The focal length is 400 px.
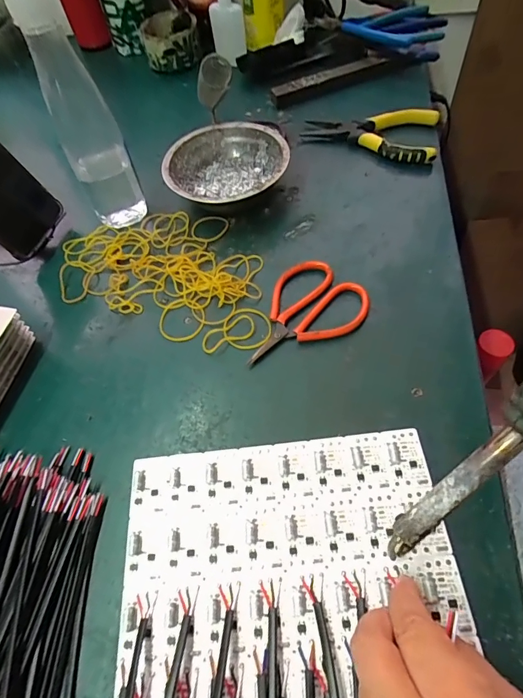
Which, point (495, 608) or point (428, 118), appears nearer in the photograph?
point (495, 608)

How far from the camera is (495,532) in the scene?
247 mm

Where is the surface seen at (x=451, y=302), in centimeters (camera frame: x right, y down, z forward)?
(16.2, -4.0, 34.2)

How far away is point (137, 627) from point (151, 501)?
0.233 feet

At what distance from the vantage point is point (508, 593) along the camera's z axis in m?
0.23

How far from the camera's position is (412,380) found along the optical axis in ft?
1.01

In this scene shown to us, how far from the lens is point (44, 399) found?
32.6cm

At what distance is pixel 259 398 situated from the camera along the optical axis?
311 millimetres

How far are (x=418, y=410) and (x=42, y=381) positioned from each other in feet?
0.99

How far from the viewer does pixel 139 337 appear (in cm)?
35.1

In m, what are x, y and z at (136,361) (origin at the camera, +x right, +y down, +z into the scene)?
(-0.105, 0.010, 0.338)

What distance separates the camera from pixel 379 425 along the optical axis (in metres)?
0.29

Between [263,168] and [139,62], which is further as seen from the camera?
[139,62]

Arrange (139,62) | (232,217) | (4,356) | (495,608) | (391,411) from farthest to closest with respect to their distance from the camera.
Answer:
(139,62)
(232,217)
(4,356)
(391,411)
(495,608)

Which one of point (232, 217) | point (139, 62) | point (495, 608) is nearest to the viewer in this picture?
point (495, 608)

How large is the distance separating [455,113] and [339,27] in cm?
25.1

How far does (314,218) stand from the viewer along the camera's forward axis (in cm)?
40.7

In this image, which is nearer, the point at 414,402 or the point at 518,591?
the point at 518,591

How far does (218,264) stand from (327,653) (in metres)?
0.30

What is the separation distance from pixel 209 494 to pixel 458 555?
16.1 centimetres

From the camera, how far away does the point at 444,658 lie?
17.2cm

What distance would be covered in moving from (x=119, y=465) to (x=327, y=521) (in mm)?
153

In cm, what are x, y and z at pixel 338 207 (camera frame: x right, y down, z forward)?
(8.0, -14.7, 41.4)
